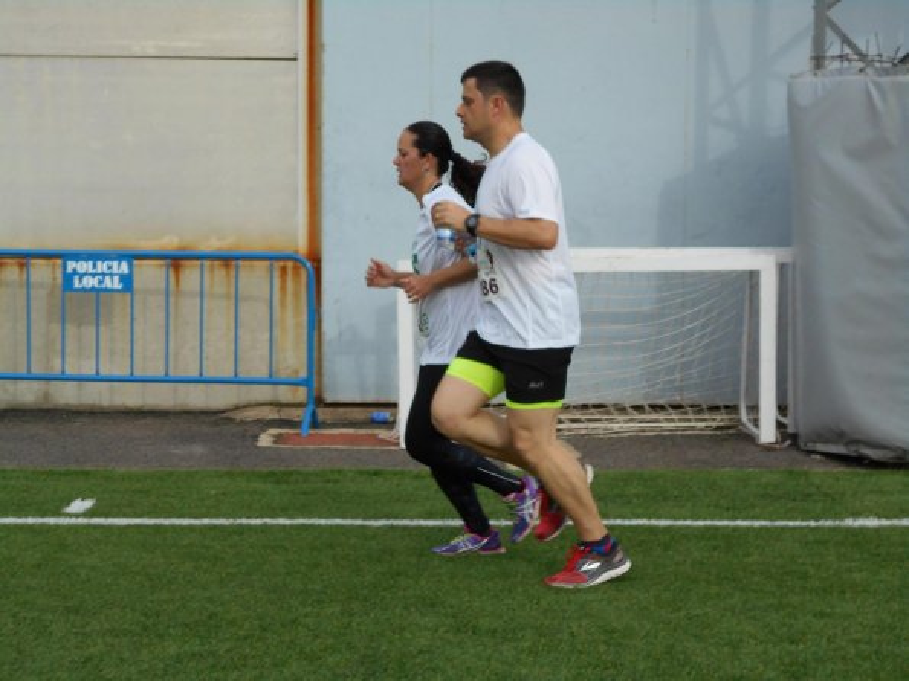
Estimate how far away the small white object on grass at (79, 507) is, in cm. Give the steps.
Edges: (62, 512), (95, 500)
Actual span ≈ 18.3 cm
Apparent span = √((95 − 62)² + (512 − 500)²) = 35 px
Focal length ≈ 3100 px
Distance = focal length × actual span ÷ apparent span = 3100 × 18.3 ÷ 35 = 1620.9 cm
